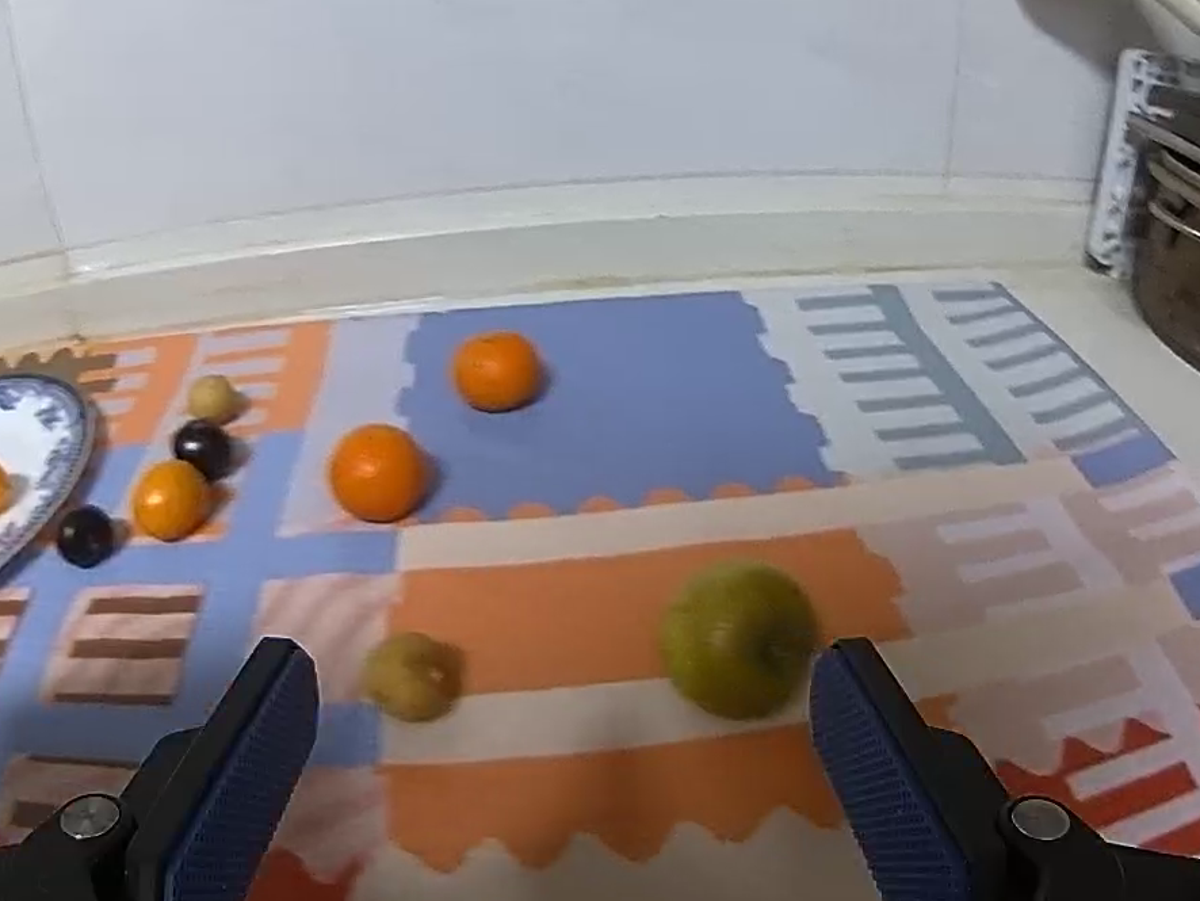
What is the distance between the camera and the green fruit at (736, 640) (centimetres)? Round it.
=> 23 centimetres
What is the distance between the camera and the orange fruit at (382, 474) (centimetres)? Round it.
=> 32 centimetres
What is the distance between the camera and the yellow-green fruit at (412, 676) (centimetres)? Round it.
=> 24 centimetres
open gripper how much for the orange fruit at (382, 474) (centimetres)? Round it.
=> 4 centimetres
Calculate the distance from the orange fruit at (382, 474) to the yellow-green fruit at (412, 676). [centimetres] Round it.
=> 10 centimetres
